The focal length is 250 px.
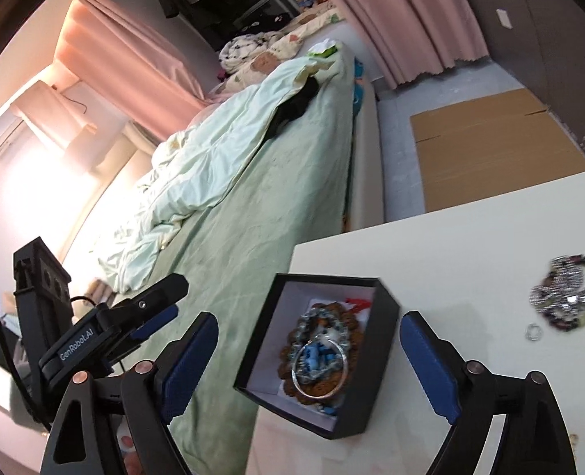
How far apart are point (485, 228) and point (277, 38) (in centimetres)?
212.1

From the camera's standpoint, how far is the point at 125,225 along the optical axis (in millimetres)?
1072

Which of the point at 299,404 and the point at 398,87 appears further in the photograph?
the point at 398,87

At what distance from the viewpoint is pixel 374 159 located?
78.2 cm

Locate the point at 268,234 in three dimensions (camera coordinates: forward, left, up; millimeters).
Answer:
(398, 37, 5)

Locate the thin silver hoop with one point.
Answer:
(319, 371)

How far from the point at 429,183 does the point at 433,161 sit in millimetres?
118

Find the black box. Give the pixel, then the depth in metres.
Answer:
(382, 305), 0.167 metres

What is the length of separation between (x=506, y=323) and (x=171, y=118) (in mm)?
2363

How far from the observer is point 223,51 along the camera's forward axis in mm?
1521

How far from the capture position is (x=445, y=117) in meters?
0.902

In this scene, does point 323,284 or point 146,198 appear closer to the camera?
point 323,284

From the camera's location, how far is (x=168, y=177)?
1.093 metres

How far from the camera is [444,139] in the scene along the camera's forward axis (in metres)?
0.846

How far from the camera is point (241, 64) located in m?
1.526

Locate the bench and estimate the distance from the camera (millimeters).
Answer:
(468, 260), 178 millimeters

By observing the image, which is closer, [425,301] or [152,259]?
[425,301]

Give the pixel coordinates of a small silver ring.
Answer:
[533,331]

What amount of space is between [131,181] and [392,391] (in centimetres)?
243.7

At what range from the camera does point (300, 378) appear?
0.626 feet

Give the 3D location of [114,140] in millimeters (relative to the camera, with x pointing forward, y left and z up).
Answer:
(1840, 1709, 935)

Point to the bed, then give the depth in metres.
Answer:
(263, 211), 0.454 metres
